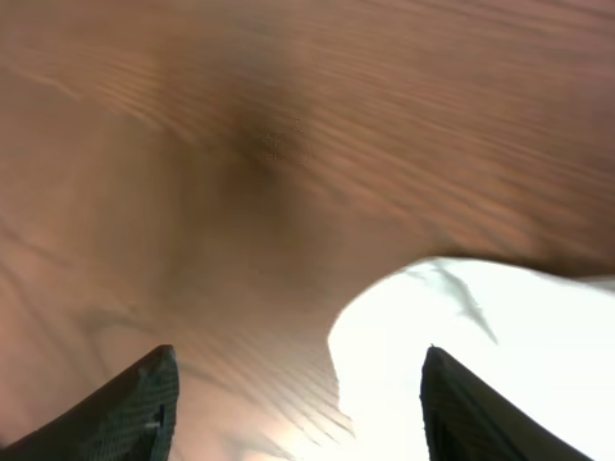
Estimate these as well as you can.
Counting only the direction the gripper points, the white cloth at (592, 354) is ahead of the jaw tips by 5.1 inches.
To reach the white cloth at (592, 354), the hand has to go right.
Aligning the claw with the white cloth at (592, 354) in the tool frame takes 7.1 inches to the right and 4.1 inches down.
